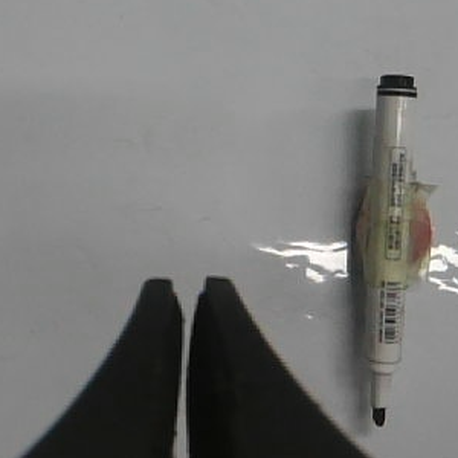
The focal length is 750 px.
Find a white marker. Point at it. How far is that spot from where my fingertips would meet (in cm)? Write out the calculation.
Where the fingertips would meet: pixel (184, 333), depth ≈ 11.6 cm
White marker: pixel (394, 232), depth ≈ 29.1 cm
Forward = object depth − fingertip depth = 29.1 − 11.6 = 17.5 cm
Right of the fingertips ≈ 8.0 cm
Down from the fingertips ≈ 1.1 cm
Total distance = √(forward² + right² + down²) = √(17.5² + 8.0² + 1.1²) = 19.3 cm
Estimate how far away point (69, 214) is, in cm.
31.8
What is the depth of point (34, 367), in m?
0.313
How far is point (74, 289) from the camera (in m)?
0.315
